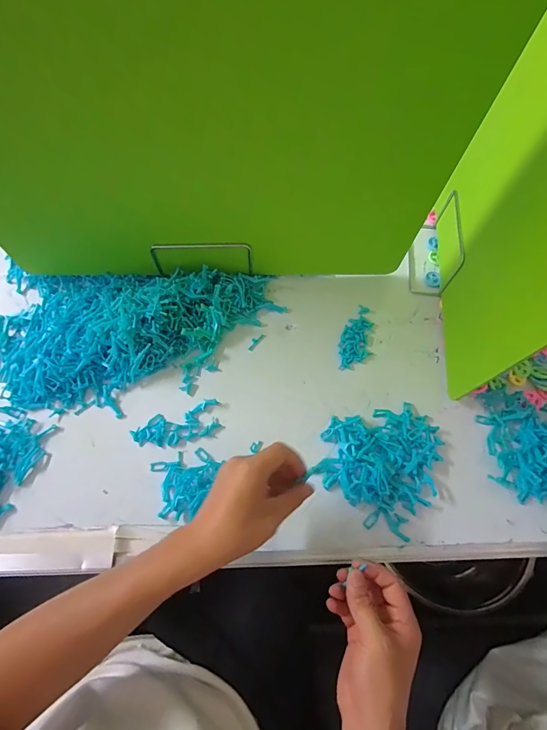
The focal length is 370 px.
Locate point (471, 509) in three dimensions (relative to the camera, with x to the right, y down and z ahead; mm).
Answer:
(260, 190, 481)

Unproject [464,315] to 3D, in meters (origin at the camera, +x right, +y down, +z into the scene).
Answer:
(0.267, -0.069, 0.510)

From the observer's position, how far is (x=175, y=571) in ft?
1.05

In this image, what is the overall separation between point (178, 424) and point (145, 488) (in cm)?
9.2

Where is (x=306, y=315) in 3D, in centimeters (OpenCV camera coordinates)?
(5.4, -8.0, 59.0)

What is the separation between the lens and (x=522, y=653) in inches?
20.43

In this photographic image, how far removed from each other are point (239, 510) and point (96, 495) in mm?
244

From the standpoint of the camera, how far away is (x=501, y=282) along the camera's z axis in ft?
1.43

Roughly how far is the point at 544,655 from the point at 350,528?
34.3 centimetres

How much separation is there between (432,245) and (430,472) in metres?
0.39

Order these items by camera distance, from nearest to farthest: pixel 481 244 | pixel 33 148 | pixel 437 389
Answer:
1. pixel 33 148
2. pixel 481 244
3. pixel 437 389

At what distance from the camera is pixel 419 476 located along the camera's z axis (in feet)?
1.59

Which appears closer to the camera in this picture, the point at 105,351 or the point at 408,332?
the point at 105,351

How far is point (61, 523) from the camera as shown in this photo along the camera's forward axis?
0.47 m

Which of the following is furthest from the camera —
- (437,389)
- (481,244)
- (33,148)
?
(437,389)

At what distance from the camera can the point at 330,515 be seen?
46.9 centimetres

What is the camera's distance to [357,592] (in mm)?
368

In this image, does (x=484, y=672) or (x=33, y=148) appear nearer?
(x=33, y=148)

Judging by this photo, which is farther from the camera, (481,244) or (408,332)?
(408,332)

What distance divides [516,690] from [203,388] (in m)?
0.58

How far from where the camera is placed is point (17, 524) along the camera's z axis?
0.47 meters

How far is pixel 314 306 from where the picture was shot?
1.956 feet

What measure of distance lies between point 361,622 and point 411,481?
19.2 cm
